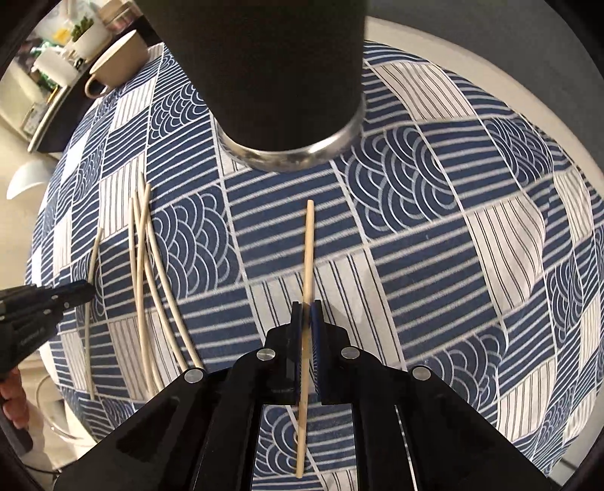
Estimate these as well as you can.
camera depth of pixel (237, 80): 79 mm
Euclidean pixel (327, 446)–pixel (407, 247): 140 mm
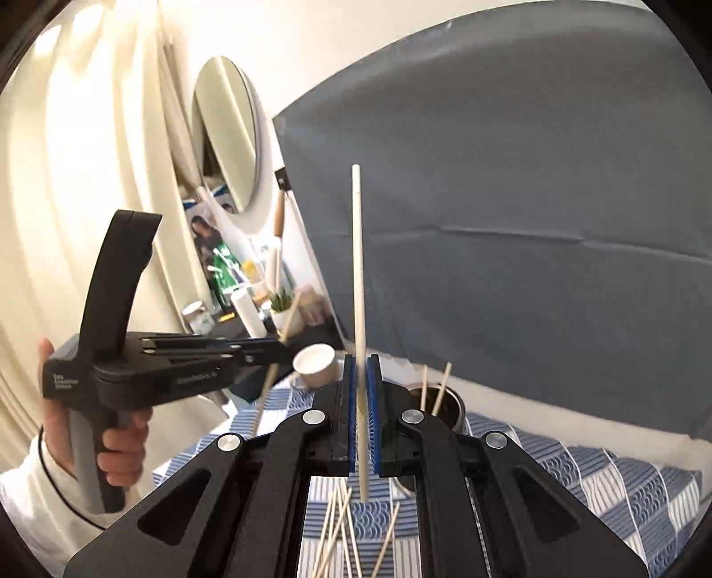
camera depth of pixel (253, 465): 63 mm
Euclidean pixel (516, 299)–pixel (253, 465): 390 mm
